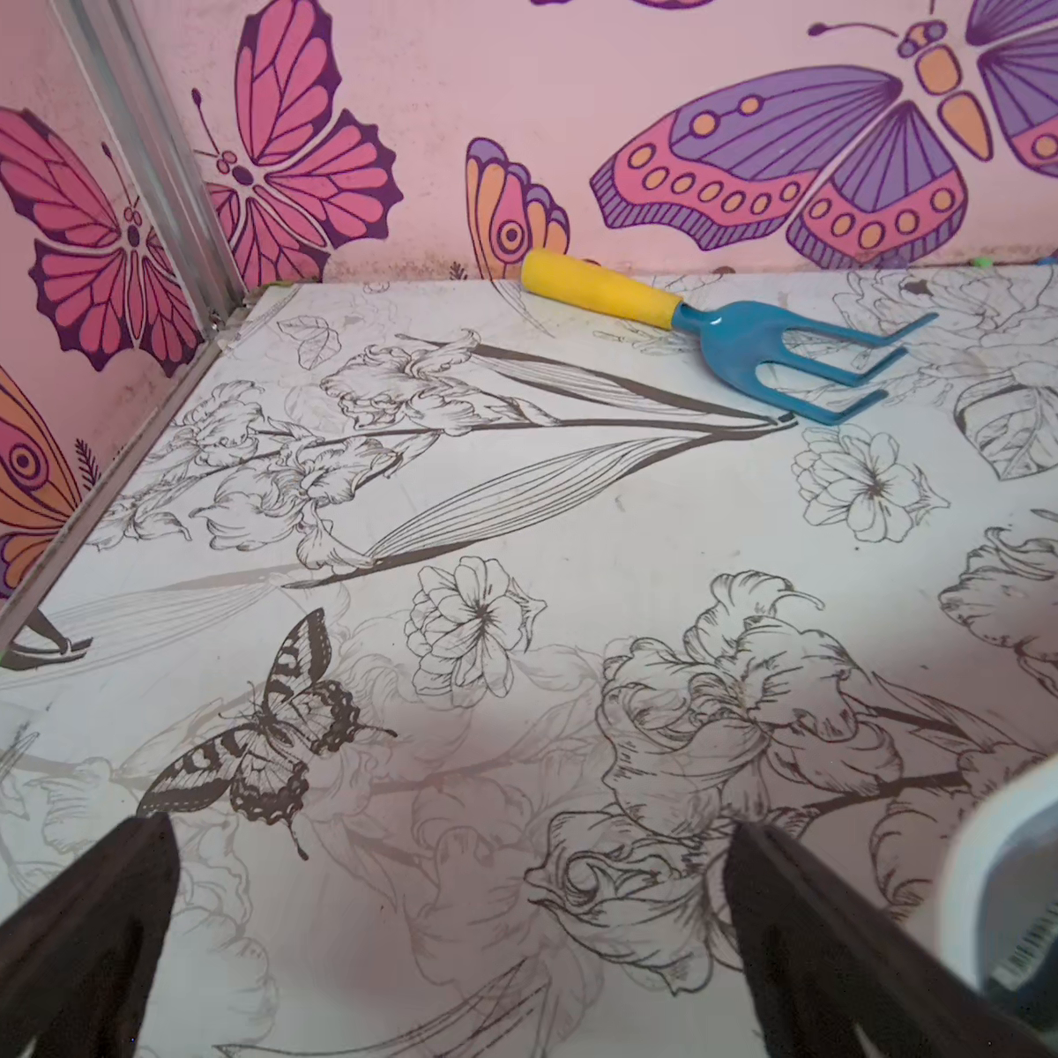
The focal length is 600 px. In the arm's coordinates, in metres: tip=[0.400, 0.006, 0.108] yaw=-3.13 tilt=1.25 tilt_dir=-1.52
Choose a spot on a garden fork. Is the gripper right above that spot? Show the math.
Garden fork: at (735, 336)
Spot straight below the gripper: (500, 976)
Gap right in the image ≈ 0.139 m
Gap up in the image ≈ 0.249 m
Image right, in the arm's axes = (cos(yaw), sin(yaw)) = (cos(-3.13), sin(-3.13)) = (-1.000, -0.012)
Image up, in the arm's axes = (-sin(yaw), cos(yaw)) = (0.012, -1.000)
Move = gap right × image right + gap up × image up = 0.139 × (-1.000, -0.012) + 0.249 × (0.012, -1.000) = (-0.136, -0.251) m
Goal = tip + move = (0.400, 0.006) + (-0.136, -0.251) = (0.264, -0.245) m
Length of the move = √((-0.136)² + (-0.251)²) = 0.285 m
Lined up (within 0.02 m)? 0.285 ≥ 0.02, so no
